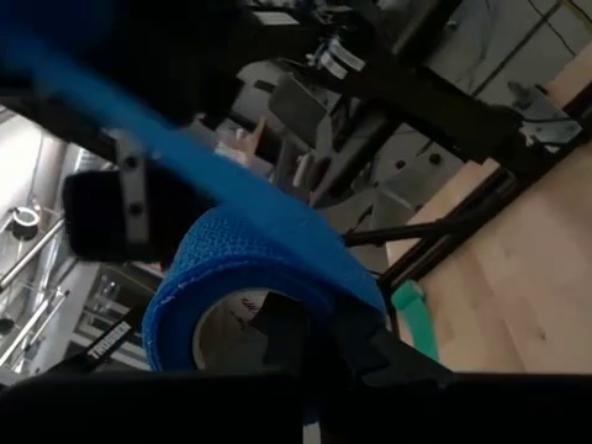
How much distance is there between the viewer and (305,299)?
88mm

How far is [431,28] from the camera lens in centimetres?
91.5

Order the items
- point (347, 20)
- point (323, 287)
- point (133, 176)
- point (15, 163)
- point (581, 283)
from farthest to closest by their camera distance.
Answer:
1. point (15, 163)
2. point (581, 283)
3. point (347, 20)
4. point (133, 176)
5. point (323, 287)

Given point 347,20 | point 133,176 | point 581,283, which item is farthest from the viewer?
point 581,283

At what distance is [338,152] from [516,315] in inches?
29.61

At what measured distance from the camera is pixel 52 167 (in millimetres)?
4440

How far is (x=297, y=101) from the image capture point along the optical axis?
243.9 cm

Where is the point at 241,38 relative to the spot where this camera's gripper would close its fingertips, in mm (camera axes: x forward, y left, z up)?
(185, 45, 156)

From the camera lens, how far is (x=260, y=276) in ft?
0.29

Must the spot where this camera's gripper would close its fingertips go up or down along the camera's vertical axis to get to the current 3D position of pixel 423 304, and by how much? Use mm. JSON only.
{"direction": "down", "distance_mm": 131}

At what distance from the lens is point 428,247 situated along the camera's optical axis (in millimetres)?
801

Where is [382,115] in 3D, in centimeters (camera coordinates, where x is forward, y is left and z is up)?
(107.9, -23.0, 28.4)

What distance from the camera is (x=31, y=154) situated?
4.15 m

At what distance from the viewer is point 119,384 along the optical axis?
0.03 m

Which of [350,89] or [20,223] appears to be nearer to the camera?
[350,89]

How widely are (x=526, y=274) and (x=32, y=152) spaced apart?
16.018 feet

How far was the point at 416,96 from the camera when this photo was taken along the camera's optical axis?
0.55m

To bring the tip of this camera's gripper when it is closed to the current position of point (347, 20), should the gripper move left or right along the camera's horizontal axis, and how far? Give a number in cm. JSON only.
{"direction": "right", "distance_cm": 5.5}

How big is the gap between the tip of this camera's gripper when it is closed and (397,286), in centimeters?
75.2

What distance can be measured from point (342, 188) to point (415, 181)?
5.107 feet

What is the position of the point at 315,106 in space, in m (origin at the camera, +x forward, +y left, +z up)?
(2.384, -0.110, 0.684)

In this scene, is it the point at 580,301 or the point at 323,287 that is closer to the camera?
the point at 323,287

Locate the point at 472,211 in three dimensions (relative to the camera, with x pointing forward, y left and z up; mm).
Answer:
(725, -312, 18)

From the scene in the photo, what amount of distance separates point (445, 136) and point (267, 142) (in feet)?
9.89

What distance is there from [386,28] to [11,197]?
4586 millimetres

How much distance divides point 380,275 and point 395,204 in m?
1.82

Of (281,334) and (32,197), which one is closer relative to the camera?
(281,334)
